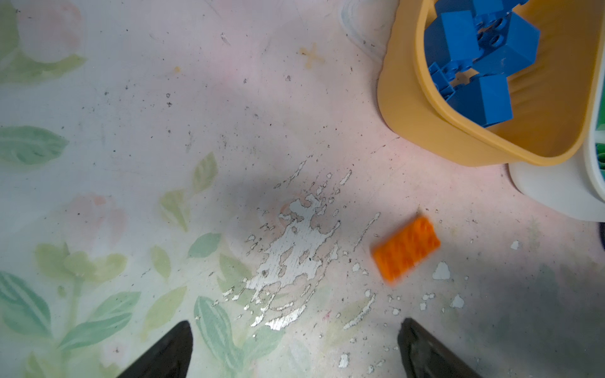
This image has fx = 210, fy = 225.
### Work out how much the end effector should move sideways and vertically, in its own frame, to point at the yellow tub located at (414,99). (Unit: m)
right: 0.088 m and up: 0.083 m

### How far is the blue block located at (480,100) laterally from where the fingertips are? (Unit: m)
right: 0.164 m

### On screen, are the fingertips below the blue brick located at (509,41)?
yes

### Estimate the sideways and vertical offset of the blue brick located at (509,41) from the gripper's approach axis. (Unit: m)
right: 0.195 m and up: 0.125 m

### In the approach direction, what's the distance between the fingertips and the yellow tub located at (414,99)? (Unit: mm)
roughly 104 mm

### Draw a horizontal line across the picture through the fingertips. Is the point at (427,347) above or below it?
below

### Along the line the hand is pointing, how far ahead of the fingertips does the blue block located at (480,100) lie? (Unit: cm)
roughly 14.1 cm

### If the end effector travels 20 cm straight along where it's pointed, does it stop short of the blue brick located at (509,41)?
no

